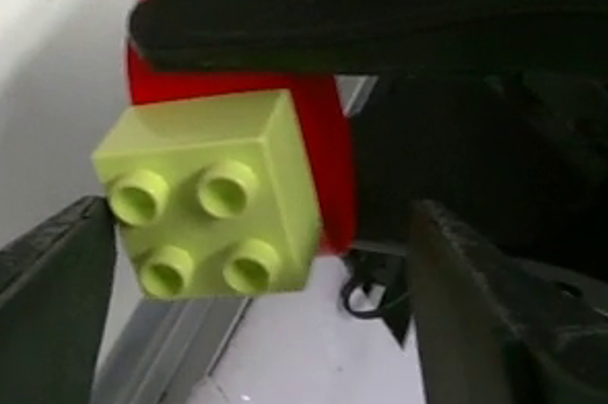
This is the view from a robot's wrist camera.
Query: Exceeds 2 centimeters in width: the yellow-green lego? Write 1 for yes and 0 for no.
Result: 1
